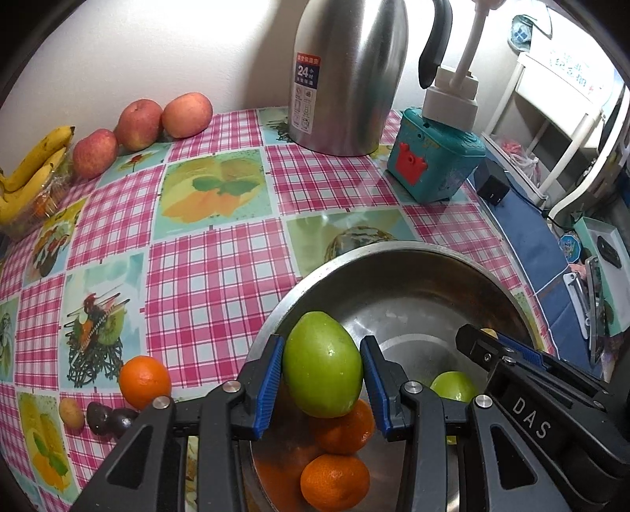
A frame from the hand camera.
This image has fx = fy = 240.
The spot at (x=274, y=141) and the large green fruit at (x=322, y=365): which is further from the camera? Tell me briefly.

The spot at (x=274, y=141), it's more distant.

Which is the more distant of the teal box at (x=433, y=164) and the steel bowl at (x=393, y=251)? Tell me briefly.

The teal box lies farther out.

The spot at (x=243, y=467) is how far from the camera? Tell me briefly.

Looks like 3.6 inches.

How much distance separates the camera from the spot at (x=159, y=267)? Tell me briefly.

6.7 inches or so.

depth of the spot at (x=250, y=97) relative to the steel thermos at (x=347, y=75), how much more
Tell me briefly.

Just about 4.6 inches.

Is the spot at (x=154, y=221) out past 5 inches from the camera? Write 1 for yes and 0 for no.

1

Distance of the spot at (x=233, y=314) from the lens? Tell me briefly.

The camera is 6.4 inches from the spot at (x=233, y=314).

What's the spatial distance between the steel bowl at (x=393, y=251) and the large green fruit at (x=322, y=365)? Tell me briefly.

Just about 3.9 inches.

